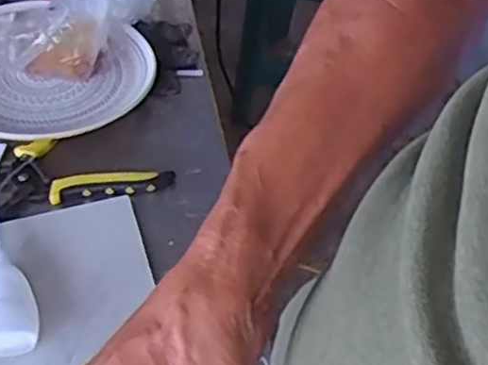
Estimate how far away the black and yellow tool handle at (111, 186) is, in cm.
61.3
